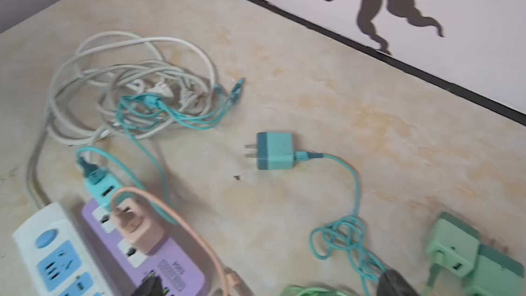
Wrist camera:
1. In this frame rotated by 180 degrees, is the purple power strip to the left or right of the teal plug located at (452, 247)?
right
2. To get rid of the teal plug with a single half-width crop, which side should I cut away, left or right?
right
